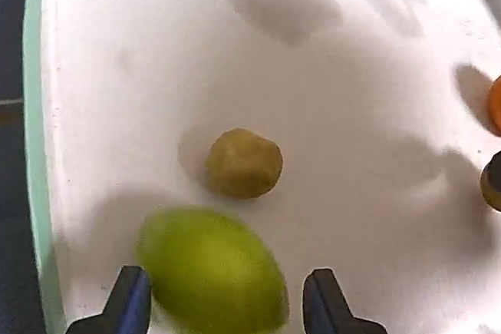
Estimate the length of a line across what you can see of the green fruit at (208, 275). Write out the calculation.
True span ≈ 3.2 cm
Edge pixels: (166, 312), (256, 236)
Span in the image = √((256 - 166)² + (312 - 236)²) = 118 px
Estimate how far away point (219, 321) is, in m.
0.108
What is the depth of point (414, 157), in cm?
20.6
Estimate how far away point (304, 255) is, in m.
0.172
